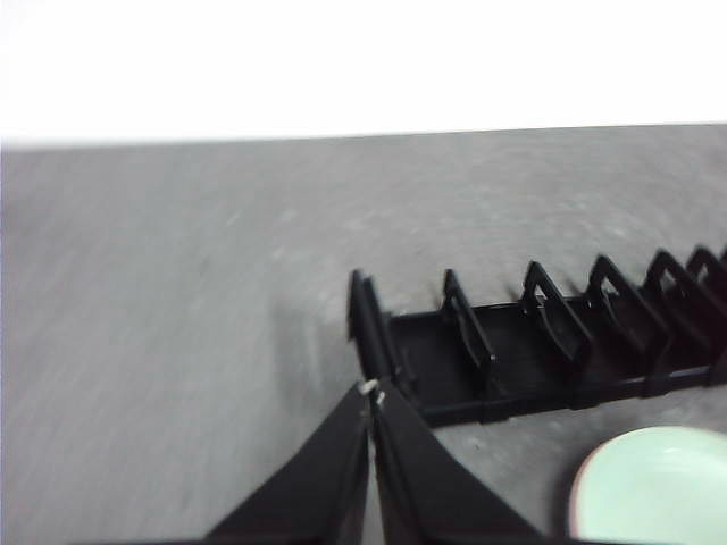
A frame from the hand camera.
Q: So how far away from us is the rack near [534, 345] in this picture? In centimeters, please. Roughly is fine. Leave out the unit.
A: 47
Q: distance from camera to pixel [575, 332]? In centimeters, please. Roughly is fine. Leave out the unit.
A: 42
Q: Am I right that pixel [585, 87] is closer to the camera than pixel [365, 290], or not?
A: No.
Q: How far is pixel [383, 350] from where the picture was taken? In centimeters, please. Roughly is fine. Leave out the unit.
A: 37
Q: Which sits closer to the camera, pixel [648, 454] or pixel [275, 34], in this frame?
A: pixel [648, 454]
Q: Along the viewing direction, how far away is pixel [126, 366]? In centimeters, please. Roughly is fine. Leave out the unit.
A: 44
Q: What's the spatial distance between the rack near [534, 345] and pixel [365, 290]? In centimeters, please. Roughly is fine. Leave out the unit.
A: 17
